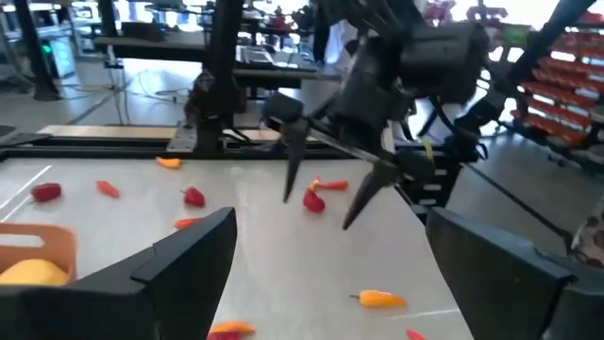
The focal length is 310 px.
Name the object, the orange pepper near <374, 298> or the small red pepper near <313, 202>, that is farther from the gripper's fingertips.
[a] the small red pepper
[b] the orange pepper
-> [a]
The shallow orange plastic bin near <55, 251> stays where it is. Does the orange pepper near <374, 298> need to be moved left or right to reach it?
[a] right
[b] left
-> [b]
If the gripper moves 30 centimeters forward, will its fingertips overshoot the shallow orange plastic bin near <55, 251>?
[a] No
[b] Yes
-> [b]
